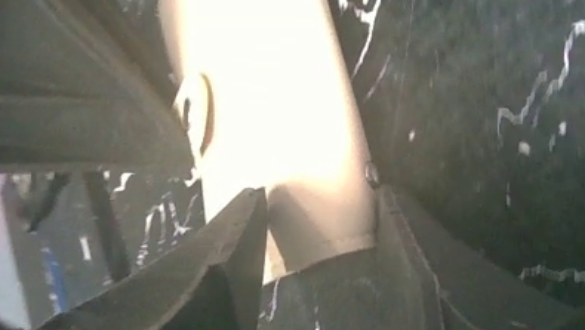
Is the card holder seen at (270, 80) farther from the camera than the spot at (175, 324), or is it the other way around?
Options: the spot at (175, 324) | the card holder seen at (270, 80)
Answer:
the card holder seen at (270, 80)
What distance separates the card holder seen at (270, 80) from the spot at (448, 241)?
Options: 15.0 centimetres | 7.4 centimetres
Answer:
7.4 centimetres
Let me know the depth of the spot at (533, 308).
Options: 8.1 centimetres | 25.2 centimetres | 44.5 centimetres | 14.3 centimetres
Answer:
8.1 centimetres
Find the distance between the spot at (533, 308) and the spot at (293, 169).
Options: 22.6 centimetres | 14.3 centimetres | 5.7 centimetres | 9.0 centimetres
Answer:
9.0 centimetres
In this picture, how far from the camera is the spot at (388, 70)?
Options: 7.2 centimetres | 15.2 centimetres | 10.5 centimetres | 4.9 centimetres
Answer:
15.2 centimetres
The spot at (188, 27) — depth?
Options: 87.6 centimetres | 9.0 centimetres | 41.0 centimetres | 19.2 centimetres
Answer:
19.2 centimetres
